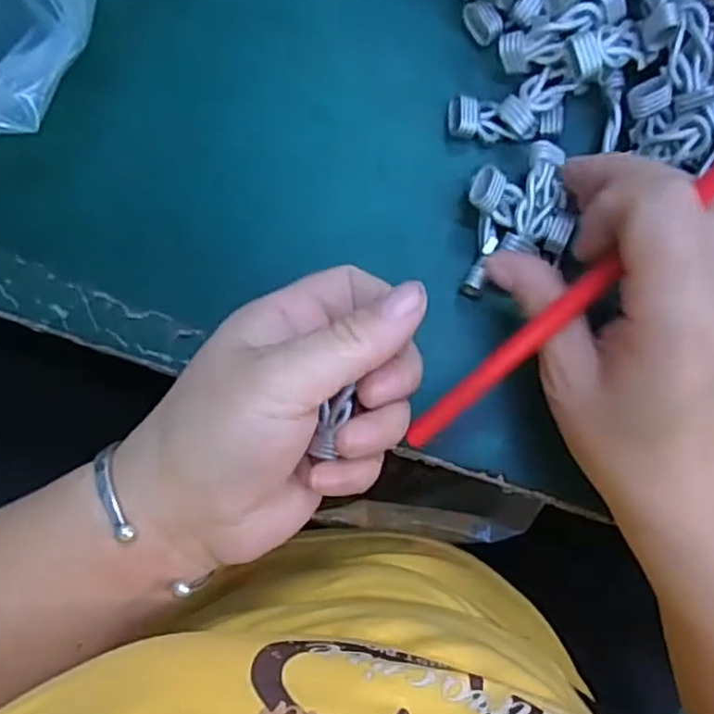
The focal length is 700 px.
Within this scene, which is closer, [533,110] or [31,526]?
[31,526]

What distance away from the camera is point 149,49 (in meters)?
0.294

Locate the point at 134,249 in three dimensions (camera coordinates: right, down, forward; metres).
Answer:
(-0.086, -0.038, 0.293)

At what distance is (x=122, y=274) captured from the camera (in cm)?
29.3

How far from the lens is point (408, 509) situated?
0.476 metres

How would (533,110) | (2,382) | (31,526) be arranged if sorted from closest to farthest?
(31,526) < (533,110) < (2,382)

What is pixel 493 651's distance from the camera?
0.910 ft

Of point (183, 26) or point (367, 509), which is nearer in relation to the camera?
point (183, 26)

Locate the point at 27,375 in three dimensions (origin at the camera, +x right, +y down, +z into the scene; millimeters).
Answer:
(-210, 18, 466)

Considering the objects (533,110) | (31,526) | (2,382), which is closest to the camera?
(31,526)

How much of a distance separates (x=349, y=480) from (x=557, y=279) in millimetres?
103

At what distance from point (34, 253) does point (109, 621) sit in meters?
0.150

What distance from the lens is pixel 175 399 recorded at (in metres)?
0.225

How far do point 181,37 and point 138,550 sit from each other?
196 millimetres

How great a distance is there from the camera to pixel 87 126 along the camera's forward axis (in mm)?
287

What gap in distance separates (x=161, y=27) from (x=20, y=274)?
0.108 m

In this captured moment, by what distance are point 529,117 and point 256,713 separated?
0.234 meters

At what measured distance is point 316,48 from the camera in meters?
0.302

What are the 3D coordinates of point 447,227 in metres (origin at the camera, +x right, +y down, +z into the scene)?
(0.038, -0.049, 0.296)

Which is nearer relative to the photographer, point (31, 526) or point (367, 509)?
point (31, 526)

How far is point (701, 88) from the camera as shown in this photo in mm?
273

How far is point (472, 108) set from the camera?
0.288 metres

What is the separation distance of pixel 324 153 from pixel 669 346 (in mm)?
159
